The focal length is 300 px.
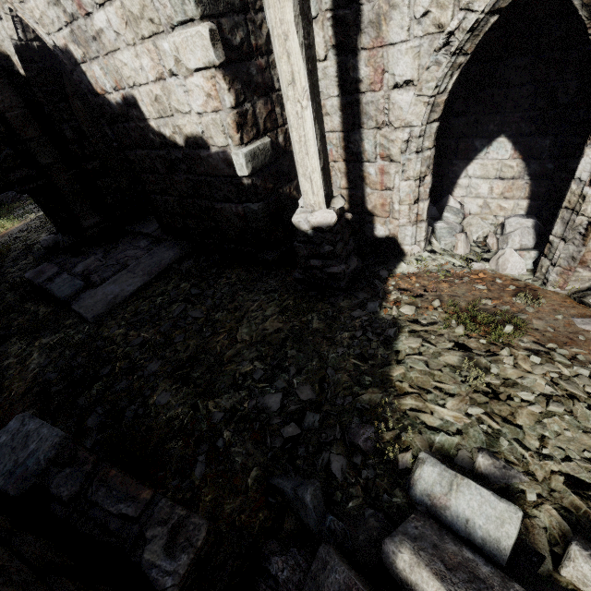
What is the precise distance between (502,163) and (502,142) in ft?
1.35

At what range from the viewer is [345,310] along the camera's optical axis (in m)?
3.76

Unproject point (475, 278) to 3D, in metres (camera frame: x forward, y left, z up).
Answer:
(4.26, -2.59, 0.25)

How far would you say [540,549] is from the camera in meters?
1.68

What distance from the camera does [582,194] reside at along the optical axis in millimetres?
3148

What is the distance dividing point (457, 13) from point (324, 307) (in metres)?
3.21

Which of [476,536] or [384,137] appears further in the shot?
[384,137]

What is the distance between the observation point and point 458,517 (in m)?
1.82

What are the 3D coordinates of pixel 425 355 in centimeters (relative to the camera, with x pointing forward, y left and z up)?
(295, -130, -60)

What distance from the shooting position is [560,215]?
3467 millimetres

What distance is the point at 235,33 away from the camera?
11.2 feet

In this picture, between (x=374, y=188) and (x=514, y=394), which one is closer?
(x=514, y=394)

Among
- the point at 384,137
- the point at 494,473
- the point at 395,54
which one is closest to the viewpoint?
the point at 494,473

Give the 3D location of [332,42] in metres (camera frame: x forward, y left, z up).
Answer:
(3.51, -0.44, 3.01)

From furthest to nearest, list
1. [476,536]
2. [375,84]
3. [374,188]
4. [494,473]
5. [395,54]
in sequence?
[374,188] > [375,84] > [395,54] > [494,473] > [476,536]

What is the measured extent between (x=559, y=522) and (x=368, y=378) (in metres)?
1.49

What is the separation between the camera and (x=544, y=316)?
3312 millimetres

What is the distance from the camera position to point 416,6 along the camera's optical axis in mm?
2932

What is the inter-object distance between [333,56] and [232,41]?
3.98ft

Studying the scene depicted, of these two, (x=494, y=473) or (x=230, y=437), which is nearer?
(x=494, y=473)

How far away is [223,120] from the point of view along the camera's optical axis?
3.73 m

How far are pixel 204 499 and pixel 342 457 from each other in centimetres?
114

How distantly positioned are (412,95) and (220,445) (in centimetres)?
424
